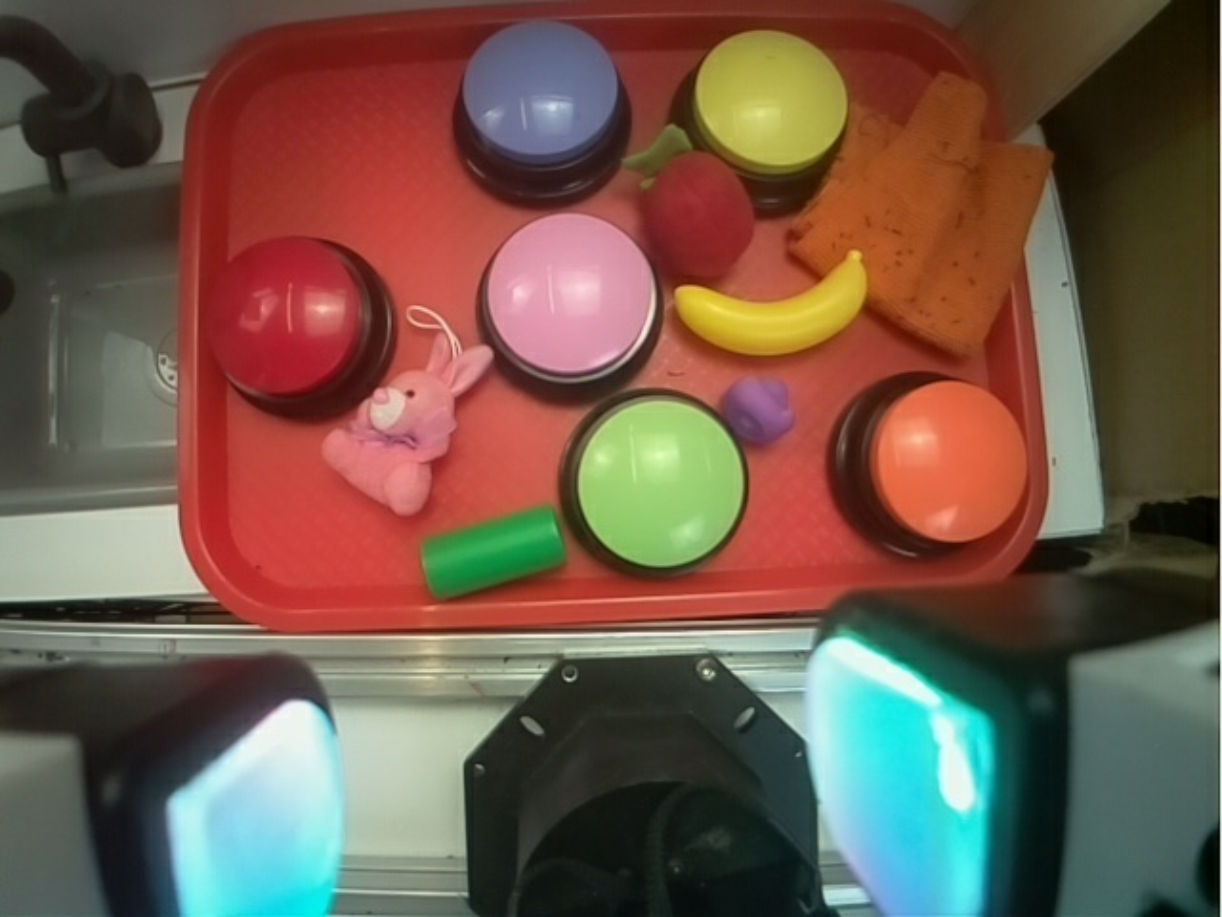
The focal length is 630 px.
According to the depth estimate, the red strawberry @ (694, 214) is 27 centimetres from the camera.
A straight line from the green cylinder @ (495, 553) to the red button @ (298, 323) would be 13 centimetres long.
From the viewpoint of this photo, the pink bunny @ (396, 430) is 27 centimetres away.
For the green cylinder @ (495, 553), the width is 3 centimetres.
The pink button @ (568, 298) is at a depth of 27 centimetres.
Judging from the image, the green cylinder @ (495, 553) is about 6 centimetres long.
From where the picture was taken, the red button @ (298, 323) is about 27 centimetres away.
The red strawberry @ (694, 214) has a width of 5 centimetres.
